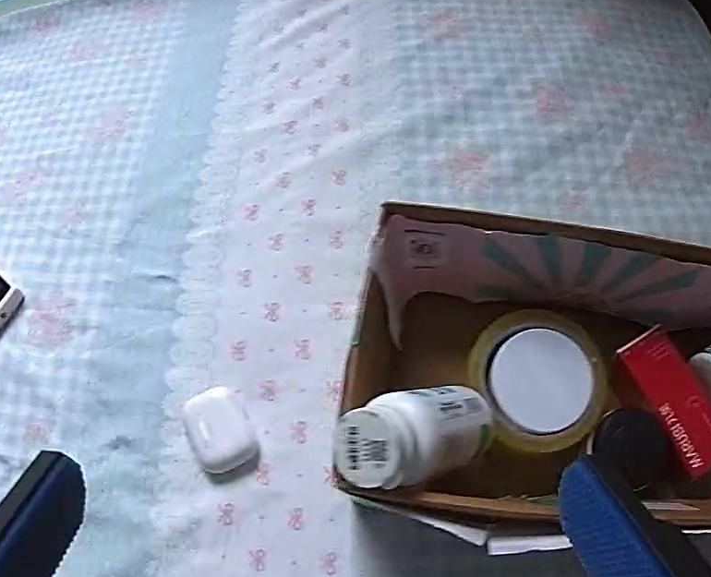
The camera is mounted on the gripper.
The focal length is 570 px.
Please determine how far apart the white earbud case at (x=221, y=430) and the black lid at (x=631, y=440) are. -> 0.273 m.
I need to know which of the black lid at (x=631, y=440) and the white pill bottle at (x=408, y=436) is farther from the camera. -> The black lid.
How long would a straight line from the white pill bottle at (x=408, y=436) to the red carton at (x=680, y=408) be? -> 0.202 m.
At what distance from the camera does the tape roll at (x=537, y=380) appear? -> 0.344 m.
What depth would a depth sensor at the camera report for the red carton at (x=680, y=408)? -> 0.325 m.
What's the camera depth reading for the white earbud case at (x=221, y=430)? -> 0.377 m.
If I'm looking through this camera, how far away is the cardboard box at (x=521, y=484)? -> 0.350 m.
